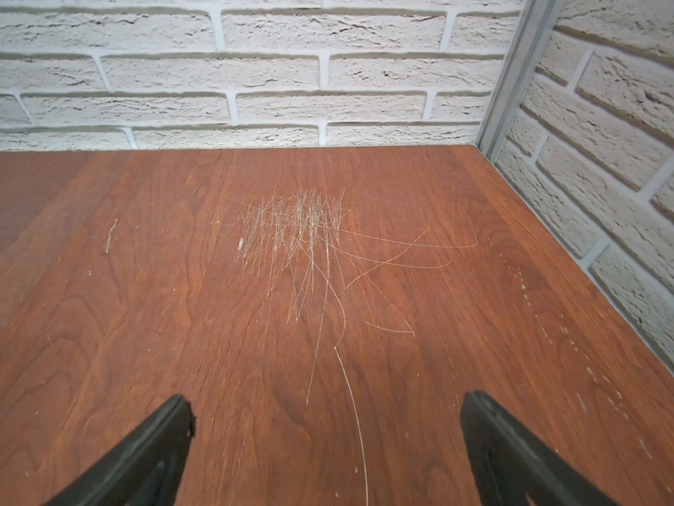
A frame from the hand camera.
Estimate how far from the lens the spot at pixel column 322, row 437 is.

0.182 m

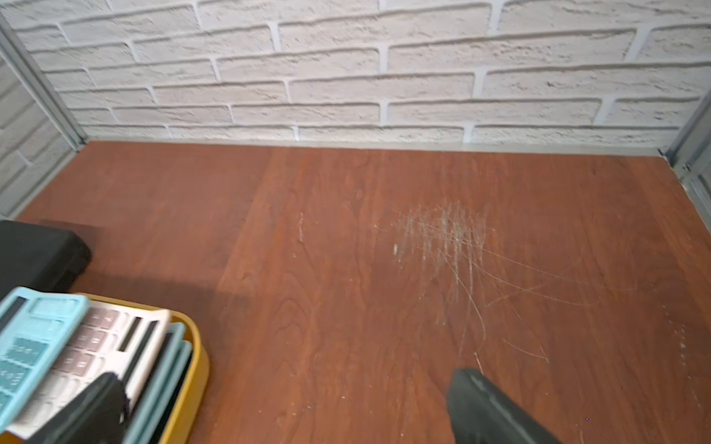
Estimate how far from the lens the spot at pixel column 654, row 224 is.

0.505 m

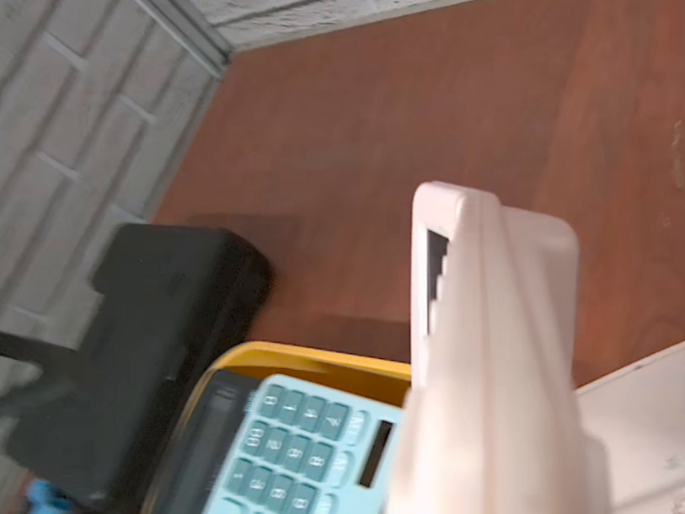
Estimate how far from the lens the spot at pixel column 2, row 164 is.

0.760 m

